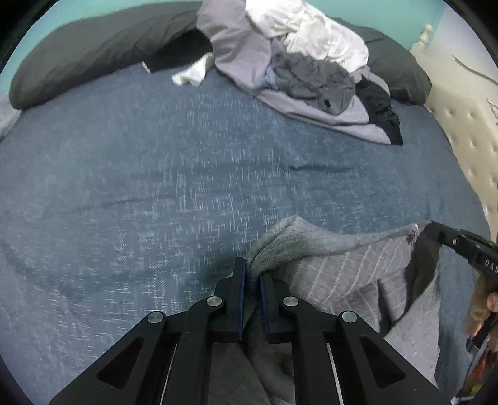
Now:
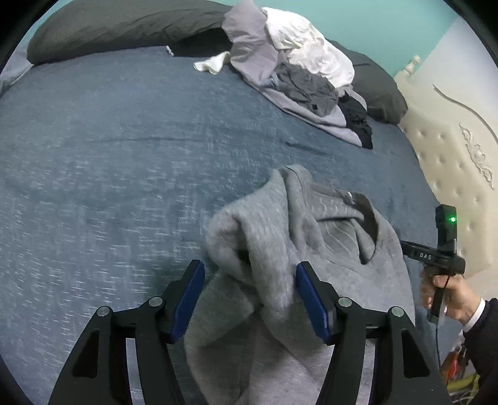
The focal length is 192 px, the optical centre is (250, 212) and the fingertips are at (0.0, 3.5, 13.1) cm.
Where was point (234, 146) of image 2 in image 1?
[215, 193]
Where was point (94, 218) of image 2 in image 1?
[75, 310]
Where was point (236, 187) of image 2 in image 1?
[216, 258]
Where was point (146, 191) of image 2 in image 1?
[117, 274]
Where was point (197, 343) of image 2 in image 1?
out of view
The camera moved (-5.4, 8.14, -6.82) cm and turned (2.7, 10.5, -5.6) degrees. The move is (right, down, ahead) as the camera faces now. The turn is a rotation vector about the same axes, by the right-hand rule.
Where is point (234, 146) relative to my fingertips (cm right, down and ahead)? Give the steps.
In image 1: (215, 193)
Lens distortion: small
Without the rotation = (215, 193) rotated by (-2.7, -10.5, 5.6) degrees = (179, 196)
Disparity in x = 179 - 234 = -55 px
Pixels from centre = 179 - 250 = -71 px
Depth = (focal length * move right - pixels from centre * move ahead) / disparity = (192 * (-5.4) - (-71) * (-6.82)) / (-55) = (-1036.8 - 484.22) / (-55) = -1521.02 / (-55) = 27.7 cm
Right of the camera: about -2.4 cm
Down from the camera: about -9.9 cm
From the fingertips = (right, down, depth) - fingertips = (-2.4, -9.9, 27.7) - (0.0, 3.5, 13.1) = (-2.4, -13.4, 14.6) cm
Is that point where the fingertips would close? no
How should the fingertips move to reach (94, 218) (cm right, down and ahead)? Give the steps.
In image 1: (75, 310)
Lens distortion: too large to triangulate
Depth by eye: about 15.4 cm
Right of the camera: about -16.6 cm
Down from the camera: about 0.6 cm
From the fingertips = (right, down, depth) - fingertips = (-16.6, 0.6, 15.4) - (0.0, 3.5, 13.1) = (-16.6, -2.9, 2.3) cm
Is that point where the fingertips would close? no
